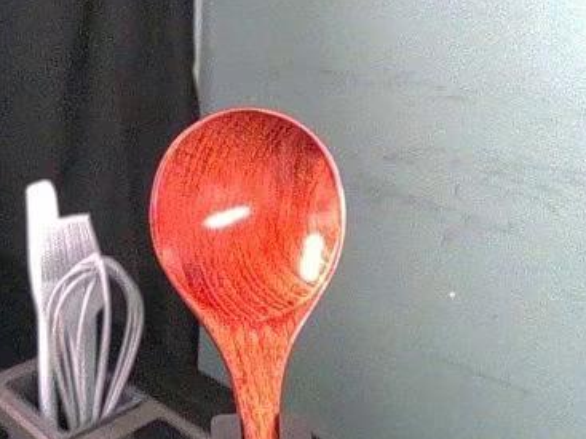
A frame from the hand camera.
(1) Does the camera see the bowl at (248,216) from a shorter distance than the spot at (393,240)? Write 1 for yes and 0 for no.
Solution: 1
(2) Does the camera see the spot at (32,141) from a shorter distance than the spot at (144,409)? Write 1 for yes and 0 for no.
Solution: 0
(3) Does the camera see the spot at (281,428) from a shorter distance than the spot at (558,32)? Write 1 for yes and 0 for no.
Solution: 1
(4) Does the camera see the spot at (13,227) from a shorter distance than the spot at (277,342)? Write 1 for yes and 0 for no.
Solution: 0
